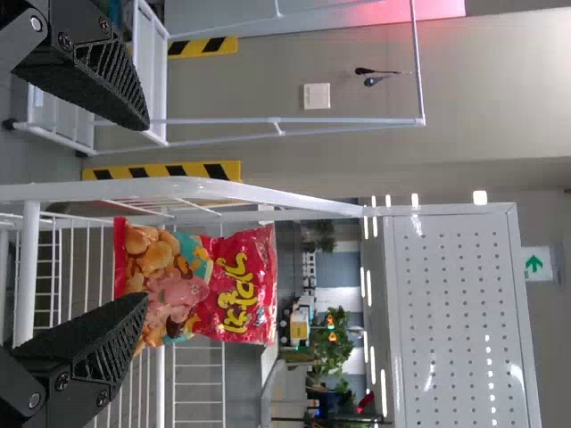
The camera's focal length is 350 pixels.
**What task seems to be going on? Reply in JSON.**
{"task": "handling a snack bag at a white wire rack", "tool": "two-fingered gripper", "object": "red snack bag"}

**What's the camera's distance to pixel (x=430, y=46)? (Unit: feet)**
5.2

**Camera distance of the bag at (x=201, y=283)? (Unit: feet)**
1.4

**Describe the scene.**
The view is turned sideways and shows an indoor space with white metal racks and wire baskets. Two black gripper fingers reach in from the left, near a shiny red snack bag with yellow lettering. Plants, a green exit-style sign and yellow-and-black striped tape are also visible.

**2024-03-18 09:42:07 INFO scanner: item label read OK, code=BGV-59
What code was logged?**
BGV-59

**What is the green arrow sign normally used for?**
Showing the way to an exit

